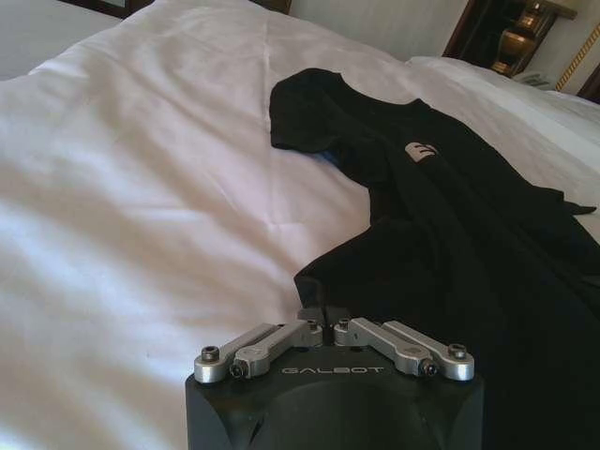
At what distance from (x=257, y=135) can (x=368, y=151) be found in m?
0.130

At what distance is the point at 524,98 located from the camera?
1122 mm

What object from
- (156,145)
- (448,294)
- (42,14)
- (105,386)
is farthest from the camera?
(42,14)

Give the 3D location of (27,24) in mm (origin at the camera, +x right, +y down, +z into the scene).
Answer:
(-754, -565, 1017)

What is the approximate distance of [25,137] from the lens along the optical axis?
310 mm

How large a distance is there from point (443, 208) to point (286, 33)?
0.864 meters

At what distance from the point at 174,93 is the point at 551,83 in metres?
2.484

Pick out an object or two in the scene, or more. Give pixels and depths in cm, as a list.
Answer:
- T-shirt [441, 217]: 35.7 cm

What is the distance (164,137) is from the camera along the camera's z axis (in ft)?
1.213

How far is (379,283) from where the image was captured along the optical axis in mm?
287

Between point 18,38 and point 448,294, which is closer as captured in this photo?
point 448,294

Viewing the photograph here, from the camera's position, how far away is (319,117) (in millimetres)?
505

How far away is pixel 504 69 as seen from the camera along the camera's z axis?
2296 mm

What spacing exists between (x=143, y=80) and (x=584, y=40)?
8.243ft

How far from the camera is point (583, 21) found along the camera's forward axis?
2.066 m

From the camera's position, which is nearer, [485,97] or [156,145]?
[156,145]

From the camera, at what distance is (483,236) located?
1.242 ft

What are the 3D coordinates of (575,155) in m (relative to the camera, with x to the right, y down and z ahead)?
(0.681, -0.184, 0.908)
